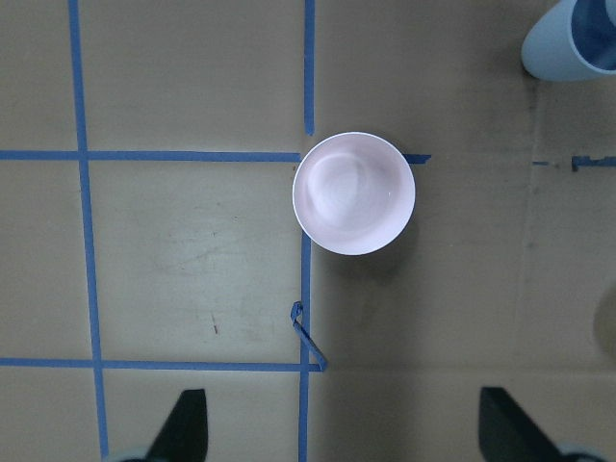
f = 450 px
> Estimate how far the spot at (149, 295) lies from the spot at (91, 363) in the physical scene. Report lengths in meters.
0.109 m
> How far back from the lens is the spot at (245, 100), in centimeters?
46.1 cm
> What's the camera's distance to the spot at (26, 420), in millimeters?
528 mm
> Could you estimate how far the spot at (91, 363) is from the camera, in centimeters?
51.4 cm
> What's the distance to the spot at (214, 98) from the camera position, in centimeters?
46.1 cm
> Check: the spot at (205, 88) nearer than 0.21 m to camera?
no
